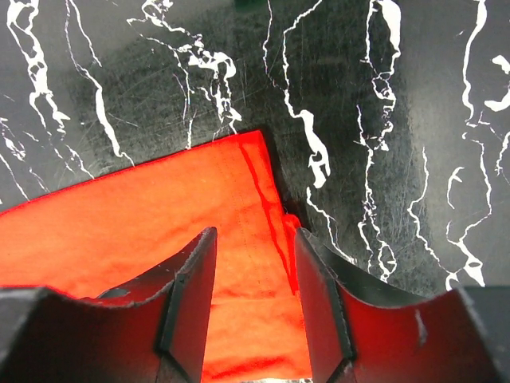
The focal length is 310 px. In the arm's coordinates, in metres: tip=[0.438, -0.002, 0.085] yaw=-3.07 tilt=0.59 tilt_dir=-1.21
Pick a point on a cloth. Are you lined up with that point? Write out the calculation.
Cloth: at (84, 238)
Where the gripper would land: (275, 191)
Offset right in the image ≈ -0.163 m
Offset up in the image ≈ -0.050 m
Image right, in the arm's axes = (cos(yaw), sin(yaw)) = (cos(-3.07), sin(-3.07)) = (-0.997, -0.072)
Image up, in the arm's axes = (-sin(yaw), cos(yaw)) = (0.072, -0.997)
Move = offset right * image right + offset up * image up = -0.163 * (-0.997, -0.072) + (-0.050) * (0.072, -0.997) = (0.159, 0.062) m
New position = tip + move = (0.438, -0.002) + (0.159, 0.062) = (0.597, 0.060) m
Length of the move = sqrt(0.159^2 + 0.062^2) = 0.171 m
Lined up (within 0.02 m)? 0.171 >= 0.02, so no
